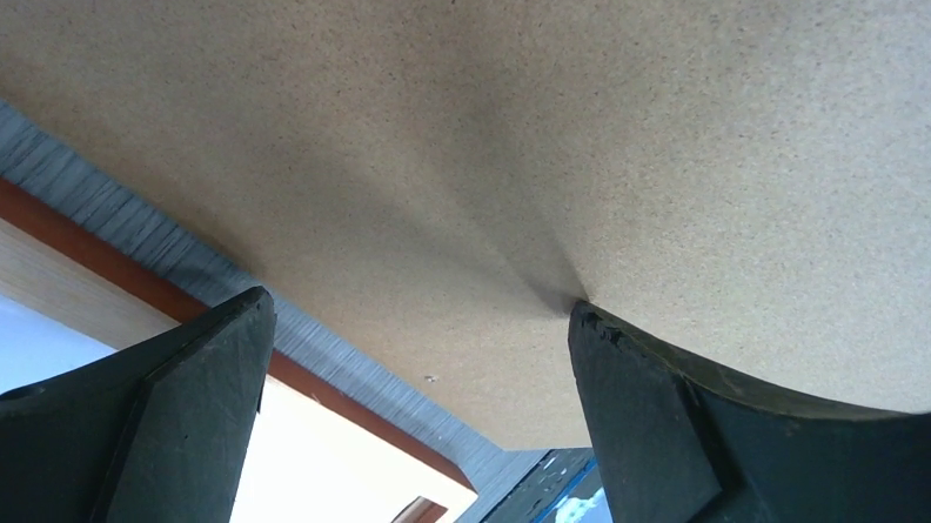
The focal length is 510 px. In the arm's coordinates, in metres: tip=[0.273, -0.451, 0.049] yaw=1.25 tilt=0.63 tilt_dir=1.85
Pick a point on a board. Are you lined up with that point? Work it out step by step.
Board: pixel (522, 100)
Spot straight below the gripper: (415, 297)
Gap right in the picture ≈ 0.008 m
Gap up in the picture ≈ 0.065 m
Picture right, in the arm's axes = (cos(yaw), sin(yaw)) = (cos(1.25), sin(1.25)) = (0.315, 0.949)
Picture up, in the arm's axes = (-sin(yaw), cos(yaw)) = (-0.949, 0.315)
Move = gap right × picture right + gap up × picture up = 0.008 × (0.315, 0.949) + 0.065 × (-0.949, 0.315) = (-0.059, 0.028) m
Target = tip + move = (0.273, -0.451) + (-0.059, 0.028) = (0.214, -0.423) m
Distance to move = √((-0.059)² + 0.028²) = 0.065 m
Lined up (within 0.02 m)? 0.065 ≥ 0.02, so no
